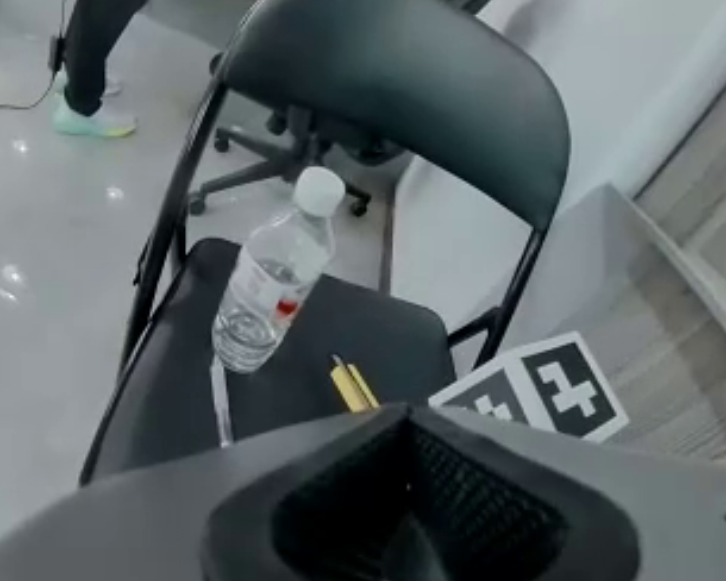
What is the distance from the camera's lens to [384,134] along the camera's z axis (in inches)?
14.89

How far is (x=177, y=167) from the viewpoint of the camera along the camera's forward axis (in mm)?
333

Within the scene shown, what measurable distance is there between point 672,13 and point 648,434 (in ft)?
1.89

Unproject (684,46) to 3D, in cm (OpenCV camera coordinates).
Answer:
(41.0, -30.4, 28.4)

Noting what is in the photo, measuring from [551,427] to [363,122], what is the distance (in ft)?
1.11

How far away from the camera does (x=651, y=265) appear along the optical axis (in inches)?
15.13

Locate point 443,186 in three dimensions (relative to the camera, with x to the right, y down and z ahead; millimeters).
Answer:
(238, -306, 1010)

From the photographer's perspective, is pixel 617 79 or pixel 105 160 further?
pixel 105 160

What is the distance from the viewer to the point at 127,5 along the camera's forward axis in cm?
73.4

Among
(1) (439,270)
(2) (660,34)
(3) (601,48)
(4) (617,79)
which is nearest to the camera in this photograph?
(2) (660,34)

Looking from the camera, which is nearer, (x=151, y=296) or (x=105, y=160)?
(x=151, y=296)

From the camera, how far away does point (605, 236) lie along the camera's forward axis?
0.43m

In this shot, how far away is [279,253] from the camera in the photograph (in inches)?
10.35

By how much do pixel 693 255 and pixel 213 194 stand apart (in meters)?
1.22

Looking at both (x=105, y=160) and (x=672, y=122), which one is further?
(x=105, y=160)

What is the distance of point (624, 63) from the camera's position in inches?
15.38

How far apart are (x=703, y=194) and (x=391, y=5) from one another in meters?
0.44

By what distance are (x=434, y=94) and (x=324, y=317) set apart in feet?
1.01

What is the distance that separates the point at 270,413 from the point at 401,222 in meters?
1.02

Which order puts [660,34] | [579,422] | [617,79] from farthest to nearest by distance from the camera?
[617,79]
[660,34]
[579,422]

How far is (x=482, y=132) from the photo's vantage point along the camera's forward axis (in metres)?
0.38

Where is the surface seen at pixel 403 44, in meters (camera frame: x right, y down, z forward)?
(0.039, -0.264, 0.328)

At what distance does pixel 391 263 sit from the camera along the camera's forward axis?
1.19m
